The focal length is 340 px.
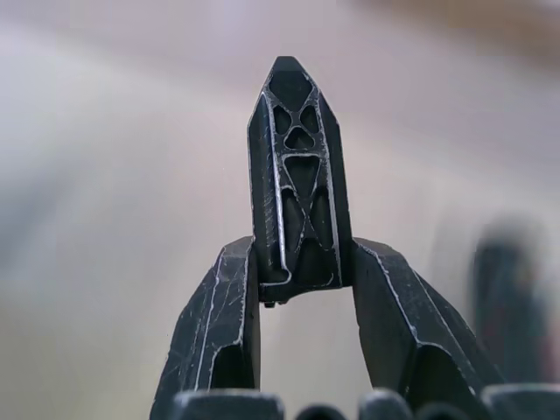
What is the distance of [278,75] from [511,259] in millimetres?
185

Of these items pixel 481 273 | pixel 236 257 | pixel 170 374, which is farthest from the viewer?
pixel 481 273

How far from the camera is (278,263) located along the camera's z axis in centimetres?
8.6

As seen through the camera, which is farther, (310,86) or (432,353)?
(310,86)

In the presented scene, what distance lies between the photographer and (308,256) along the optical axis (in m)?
0.086

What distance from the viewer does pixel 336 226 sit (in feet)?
0.291

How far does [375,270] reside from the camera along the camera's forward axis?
0.076 meters

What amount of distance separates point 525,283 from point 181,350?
0.675 ft

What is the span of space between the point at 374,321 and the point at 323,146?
0.153 ft

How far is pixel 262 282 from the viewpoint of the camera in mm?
85

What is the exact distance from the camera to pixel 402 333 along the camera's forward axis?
2.52 inches

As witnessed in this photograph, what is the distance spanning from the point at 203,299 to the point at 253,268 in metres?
0.015

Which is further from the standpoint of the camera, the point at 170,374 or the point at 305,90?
the point at 305,90

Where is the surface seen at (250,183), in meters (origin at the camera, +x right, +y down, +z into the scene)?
(-0.008, -0.007, 0.096)

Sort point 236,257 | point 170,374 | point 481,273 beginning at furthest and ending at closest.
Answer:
point 481,273 > point 236,257 > point 170,374

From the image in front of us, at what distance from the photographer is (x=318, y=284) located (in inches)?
3.34

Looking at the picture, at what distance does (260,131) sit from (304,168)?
17mm

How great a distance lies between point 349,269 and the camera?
0.289 feet

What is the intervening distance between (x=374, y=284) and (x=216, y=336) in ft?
0.119

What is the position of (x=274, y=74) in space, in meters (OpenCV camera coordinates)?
(-0.002, -0.038, 0.097)

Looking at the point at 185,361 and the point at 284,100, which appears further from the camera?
the point at 284,100

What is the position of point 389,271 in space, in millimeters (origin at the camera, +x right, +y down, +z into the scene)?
(23, 14, 73)

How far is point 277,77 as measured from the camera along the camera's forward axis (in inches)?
3.81
